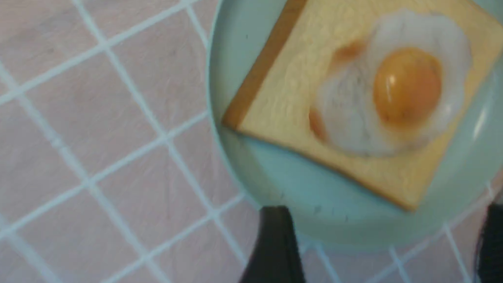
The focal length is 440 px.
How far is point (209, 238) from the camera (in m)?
0.22
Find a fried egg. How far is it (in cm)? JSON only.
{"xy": [390, 97], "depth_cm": 19.2}
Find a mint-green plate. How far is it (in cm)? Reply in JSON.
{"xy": [344, 218], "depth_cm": 24.2}
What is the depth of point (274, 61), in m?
0.19
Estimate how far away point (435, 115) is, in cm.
20.0
